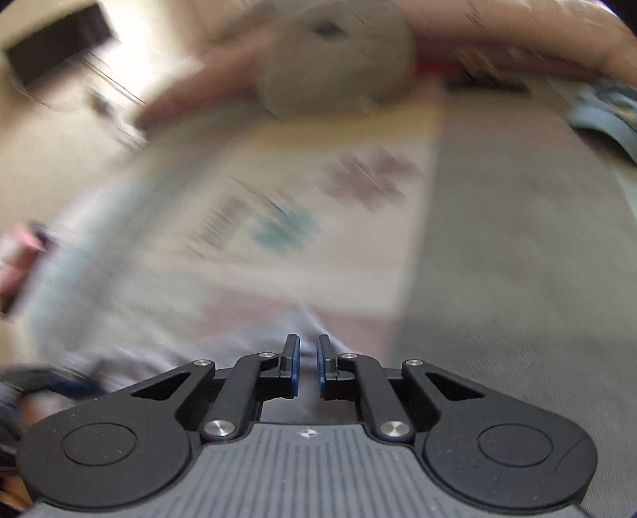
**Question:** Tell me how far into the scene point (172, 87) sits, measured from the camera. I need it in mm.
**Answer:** 824

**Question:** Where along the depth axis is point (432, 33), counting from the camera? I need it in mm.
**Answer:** 419

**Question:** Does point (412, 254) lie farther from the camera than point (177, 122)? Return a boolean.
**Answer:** False

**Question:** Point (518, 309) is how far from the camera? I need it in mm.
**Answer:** 166

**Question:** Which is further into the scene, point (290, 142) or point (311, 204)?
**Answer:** point (290, 142)

